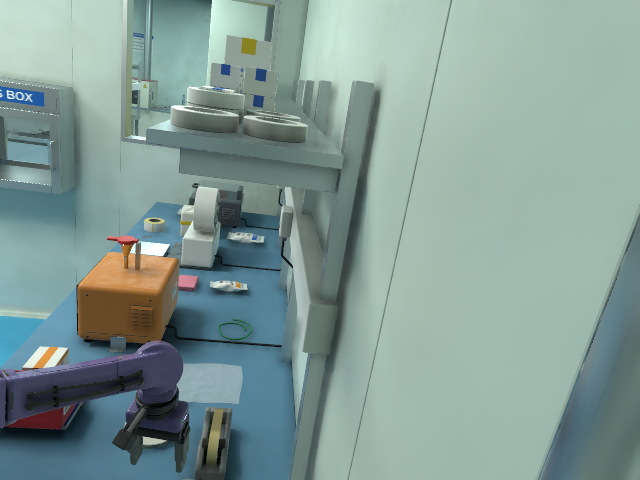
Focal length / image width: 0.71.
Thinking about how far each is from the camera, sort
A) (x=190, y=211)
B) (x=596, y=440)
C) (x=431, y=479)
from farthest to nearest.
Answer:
(x=190, y=211), (x=431, y=479), (x=596, y=440)

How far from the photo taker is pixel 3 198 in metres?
2.641

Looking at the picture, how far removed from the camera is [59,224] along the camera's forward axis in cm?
272.1

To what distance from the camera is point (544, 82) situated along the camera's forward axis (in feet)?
0.822

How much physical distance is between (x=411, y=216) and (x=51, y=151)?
2.454 m

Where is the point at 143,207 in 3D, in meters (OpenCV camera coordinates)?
(-1.048, -0.193, 2.736)

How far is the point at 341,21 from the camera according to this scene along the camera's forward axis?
3.585 feet

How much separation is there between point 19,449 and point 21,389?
454 millimetres

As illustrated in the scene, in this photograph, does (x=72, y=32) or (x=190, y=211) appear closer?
(x=190, y=211)

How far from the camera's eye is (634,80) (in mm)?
188

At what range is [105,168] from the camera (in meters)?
2.641

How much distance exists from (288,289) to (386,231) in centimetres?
125.2

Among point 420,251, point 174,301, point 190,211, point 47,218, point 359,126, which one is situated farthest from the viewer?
point 47,218

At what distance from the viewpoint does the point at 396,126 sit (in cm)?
52.9

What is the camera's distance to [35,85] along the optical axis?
232.0 cm

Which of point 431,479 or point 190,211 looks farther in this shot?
point 190,211

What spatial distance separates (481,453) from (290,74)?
254.1cm

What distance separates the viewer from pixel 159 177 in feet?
8.817

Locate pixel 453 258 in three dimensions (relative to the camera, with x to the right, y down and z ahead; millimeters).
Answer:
(98, 14, 340)

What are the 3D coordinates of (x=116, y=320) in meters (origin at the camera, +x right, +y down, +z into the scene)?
(-0.547, 0.216, 1.238)

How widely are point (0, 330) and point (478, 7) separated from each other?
10.288ft

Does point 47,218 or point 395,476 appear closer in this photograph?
point 395,476

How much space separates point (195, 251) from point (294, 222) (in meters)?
0.772
